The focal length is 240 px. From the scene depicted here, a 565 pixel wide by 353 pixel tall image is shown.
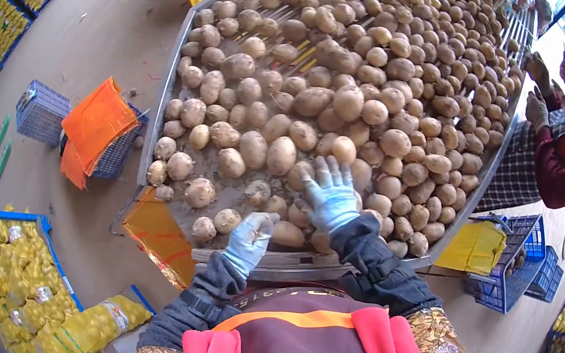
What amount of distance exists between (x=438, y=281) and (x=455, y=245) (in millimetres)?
813

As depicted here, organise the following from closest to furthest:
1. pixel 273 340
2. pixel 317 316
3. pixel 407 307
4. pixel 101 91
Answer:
pixel 273 340
pixel 317 316
pixel 407 307
pixel 101 91

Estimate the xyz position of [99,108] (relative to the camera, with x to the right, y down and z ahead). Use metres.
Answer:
(-1.070, -0.377, 1.022)

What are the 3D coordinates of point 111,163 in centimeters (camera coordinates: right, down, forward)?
(-107.9, -5.6, 119.4)

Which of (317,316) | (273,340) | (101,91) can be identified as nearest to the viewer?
(273,340)

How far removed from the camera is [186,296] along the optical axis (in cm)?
33.6

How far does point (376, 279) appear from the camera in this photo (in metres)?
0.349

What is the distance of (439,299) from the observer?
27.6 centimetres

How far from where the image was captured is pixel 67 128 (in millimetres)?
1004

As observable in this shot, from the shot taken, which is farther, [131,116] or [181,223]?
[131,116]

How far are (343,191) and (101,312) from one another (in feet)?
4.282

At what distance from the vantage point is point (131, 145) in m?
1.315

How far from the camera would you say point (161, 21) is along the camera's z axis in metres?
1.564

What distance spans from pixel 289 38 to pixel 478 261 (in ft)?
3.301

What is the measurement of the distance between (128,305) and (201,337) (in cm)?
130.6

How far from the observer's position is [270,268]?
0.479 metres

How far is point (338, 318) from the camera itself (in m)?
0.250

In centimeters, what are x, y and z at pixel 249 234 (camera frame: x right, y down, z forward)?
(-5.6, 10.0, 38.9)

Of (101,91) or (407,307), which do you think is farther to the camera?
(101,91)

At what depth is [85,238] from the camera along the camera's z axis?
1.332 meters

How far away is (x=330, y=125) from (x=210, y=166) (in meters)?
0.308

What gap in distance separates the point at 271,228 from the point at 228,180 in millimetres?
215
